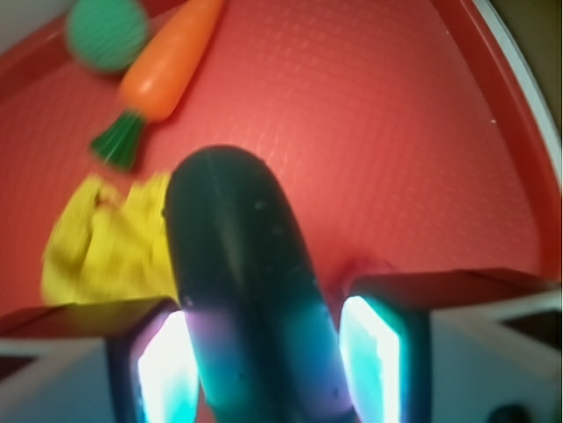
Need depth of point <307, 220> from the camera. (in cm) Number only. 17.2
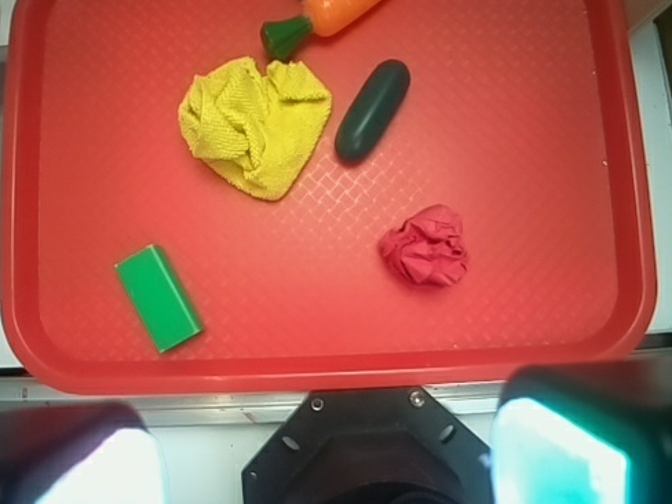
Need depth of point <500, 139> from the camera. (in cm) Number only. 29.8
